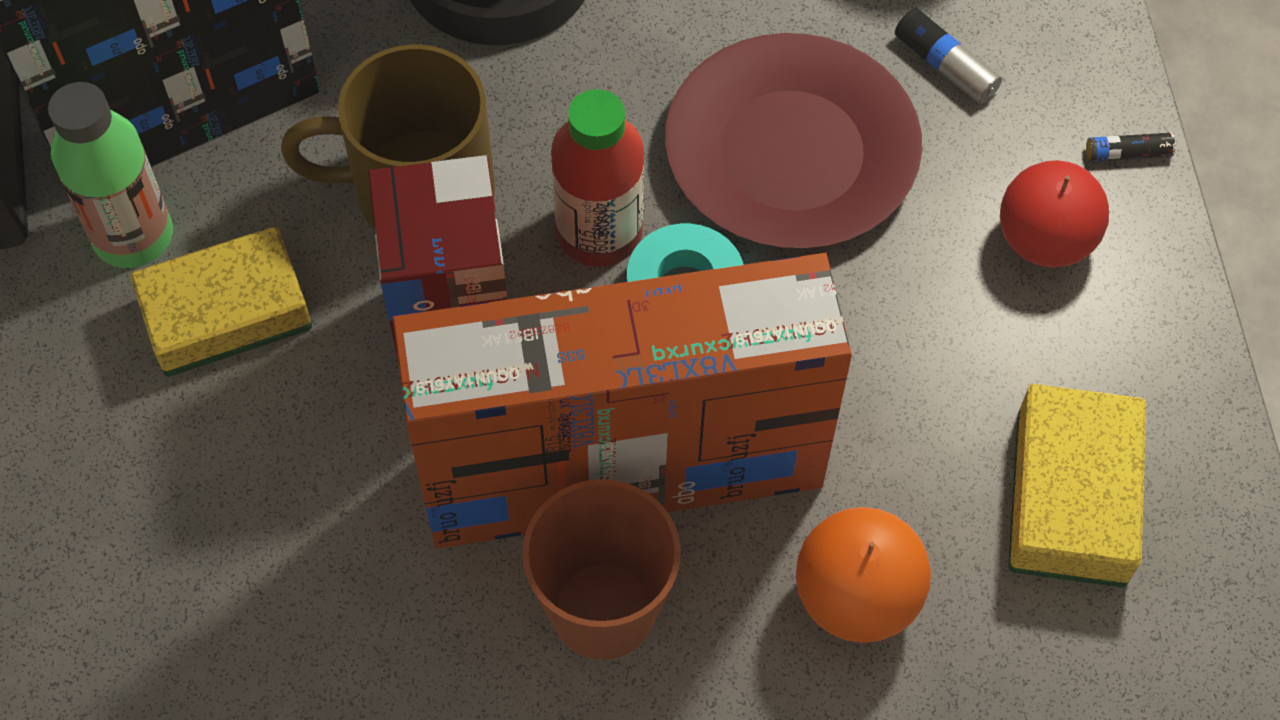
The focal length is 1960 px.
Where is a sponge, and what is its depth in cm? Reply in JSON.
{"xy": [1078, 486], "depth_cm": 103.3}
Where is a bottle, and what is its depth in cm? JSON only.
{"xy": [598, 181], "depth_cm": 105.7}
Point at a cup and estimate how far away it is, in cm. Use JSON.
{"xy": [601, 565], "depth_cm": 104.4}
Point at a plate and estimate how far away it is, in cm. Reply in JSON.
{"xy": [793, 140], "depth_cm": 116.9}
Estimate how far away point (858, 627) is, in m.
0.99
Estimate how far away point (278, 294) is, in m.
1.09
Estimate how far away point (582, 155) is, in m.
1.05
